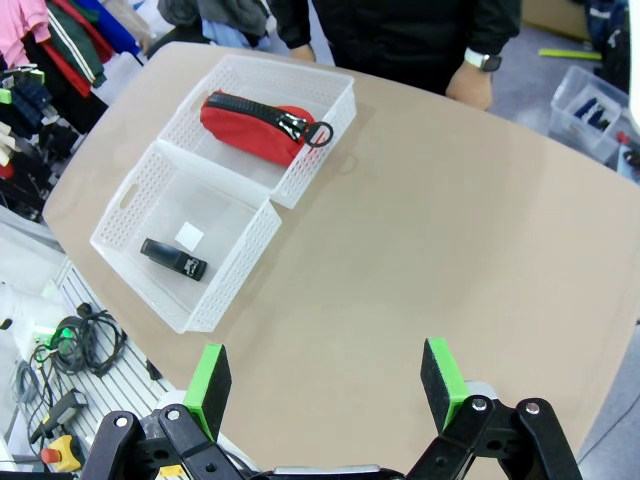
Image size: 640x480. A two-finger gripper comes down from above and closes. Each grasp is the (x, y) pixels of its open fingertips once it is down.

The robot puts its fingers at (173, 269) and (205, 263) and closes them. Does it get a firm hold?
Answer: No

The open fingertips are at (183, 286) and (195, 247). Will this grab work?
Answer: Yes

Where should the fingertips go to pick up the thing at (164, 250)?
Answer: [[168, 275], [181, 245]]

